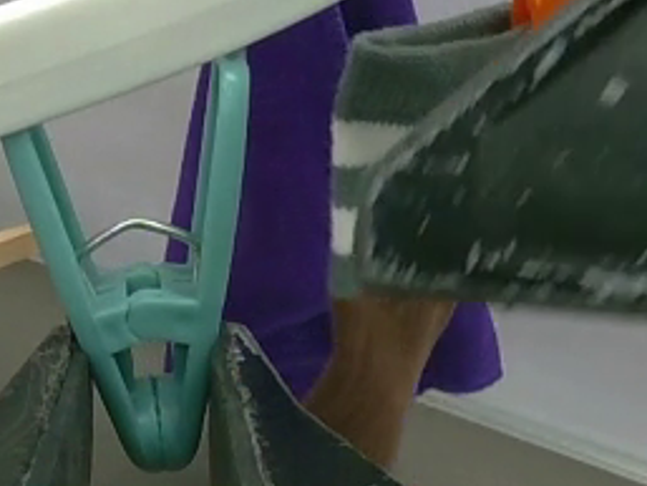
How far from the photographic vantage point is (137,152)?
667mm

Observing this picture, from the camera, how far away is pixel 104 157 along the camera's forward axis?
67.9cm

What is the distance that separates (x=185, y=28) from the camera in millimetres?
107

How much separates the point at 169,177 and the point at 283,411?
0.57 m

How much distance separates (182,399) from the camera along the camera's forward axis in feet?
0.43

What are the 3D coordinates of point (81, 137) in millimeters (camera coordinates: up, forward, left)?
(75, 677, 170)

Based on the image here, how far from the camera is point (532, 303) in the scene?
9.2 cm

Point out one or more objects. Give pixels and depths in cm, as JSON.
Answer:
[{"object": "teal clip", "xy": [134, 338], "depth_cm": 12.8}]

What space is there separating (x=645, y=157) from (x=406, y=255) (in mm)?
22

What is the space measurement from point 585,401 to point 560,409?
0.01 meters

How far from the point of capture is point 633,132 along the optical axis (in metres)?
0.09

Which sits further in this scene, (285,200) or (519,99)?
(285,200)

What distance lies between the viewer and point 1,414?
4.07 inches

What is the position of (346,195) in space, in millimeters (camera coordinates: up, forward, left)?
(5, 101, -2)

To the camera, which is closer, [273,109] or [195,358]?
[195,358]

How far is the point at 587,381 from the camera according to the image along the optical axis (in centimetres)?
61.8

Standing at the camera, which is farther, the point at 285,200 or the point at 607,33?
the point at 285,200
